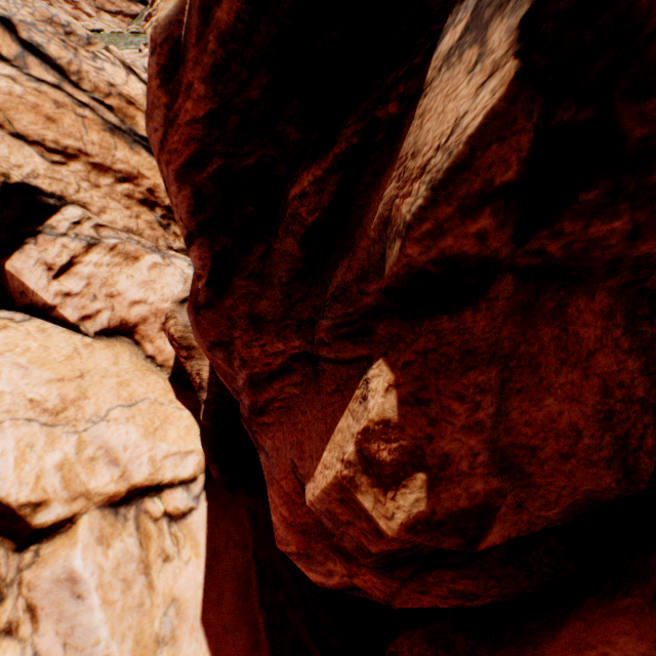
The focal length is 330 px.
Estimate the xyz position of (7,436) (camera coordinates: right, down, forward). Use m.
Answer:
(-8.45, 2.85, 8.65)

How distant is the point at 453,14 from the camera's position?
8.18 feet

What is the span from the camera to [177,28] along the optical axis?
381 centimetres

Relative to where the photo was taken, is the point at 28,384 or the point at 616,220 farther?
the point at 28,384

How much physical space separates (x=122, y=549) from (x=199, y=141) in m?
9.46

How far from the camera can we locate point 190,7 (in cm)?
344

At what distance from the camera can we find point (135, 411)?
33.5ft

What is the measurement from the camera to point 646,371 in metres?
2.79

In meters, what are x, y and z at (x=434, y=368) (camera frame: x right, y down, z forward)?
(0.85, 0.32, 2.62)

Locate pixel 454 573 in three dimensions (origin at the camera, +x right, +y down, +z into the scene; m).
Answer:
(1.35, 2.62, 3.50)

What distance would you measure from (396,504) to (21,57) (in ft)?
78.2

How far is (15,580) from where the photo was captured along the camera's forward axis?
730 cm

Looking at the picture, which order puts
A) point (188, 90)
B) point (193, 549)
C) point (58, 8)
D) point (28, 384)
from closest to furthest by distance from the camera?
point (188, 90), point (193, 549), point (28, 384), point (58, 8)

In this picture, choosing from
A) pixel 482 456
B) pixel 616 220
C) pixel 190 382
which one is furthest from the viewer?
pixel 190 382

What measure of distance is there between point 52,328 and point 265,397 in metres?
12.1

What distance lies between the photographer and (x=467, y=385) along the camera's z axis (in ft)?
8.11

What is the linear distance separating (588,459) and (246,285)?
525 centimetres

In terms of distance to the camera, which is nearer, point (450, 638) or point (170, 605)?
point (450, 638)

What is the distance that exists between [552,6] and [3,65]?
22692 millimetres

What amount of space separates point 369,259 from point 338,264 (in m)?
0.88

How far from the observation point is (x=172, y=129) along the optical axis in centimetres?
432

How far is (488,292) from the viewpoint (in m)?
2.32

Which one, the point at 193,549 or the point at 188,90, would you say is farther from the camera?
the point at 193,549
